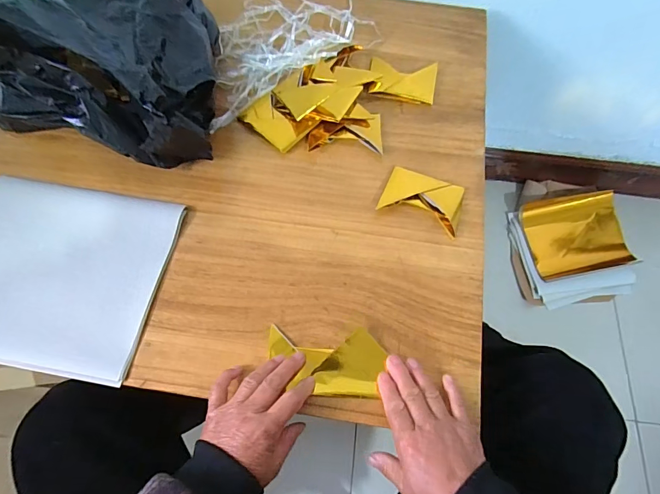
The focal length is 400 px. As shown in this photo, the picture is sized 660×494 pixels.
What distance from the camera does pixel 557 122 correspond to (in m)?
0.880

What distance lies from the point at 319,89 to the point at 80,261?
37.3 cm

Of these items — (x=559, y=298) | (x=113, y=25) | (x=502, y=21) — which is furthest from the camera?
(x=559, y=298)

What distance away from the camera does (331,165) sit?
0.533 metres

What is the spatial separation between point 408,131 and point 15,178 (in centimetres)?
51.8

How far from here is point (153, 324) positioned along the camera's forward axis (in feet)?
1.429

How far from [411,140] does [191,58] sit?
0.304m

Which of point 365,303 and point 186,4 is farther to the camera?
point 186,4

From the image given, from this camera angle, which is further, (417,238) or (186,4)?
(186,4)

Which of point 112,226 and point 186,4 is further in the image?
point 186,4

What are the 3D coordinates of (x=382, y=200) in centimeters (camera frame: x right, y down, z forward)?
(6.5, -5.8, 49.8)

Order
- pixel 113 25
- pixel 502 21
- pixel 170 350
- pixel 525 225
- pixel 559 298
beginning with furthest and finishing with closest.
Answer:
pixel 525 225 > pixel 559 298 > pixel 502 21 > pixel 113 25 > pixel 170 350

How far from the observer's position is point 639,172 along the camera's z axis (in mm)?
949

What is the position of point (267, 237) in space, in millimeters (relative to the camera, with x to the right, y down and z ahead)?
(-75, -10, 482)

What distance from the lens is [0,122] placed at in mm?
552

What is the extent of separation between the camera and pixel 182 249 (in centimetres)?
47.7

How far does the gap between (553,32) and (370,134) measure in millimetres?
508

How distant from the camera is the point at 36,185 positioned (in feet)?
1.707

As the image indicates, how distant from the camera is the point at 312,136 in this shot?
0.550m

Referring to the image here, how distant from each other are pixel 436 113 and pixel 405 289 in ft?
0.894

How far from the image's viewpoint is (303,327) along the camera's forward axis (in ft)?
1.424

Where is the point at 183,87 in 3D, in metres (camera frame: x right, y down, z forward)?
(-0.175, -0.190, 0.493)

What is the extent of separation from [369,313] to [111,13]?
1.837 ft
